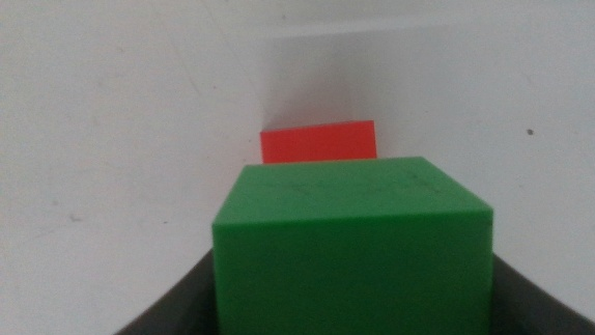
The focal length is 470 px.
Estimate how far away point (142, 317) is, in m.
0.08
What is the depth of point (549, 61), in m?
0.27
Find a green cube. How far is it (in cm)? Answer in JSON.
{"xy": [353, 240], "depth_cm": 9.6}
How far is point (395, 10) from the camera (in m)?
0.26
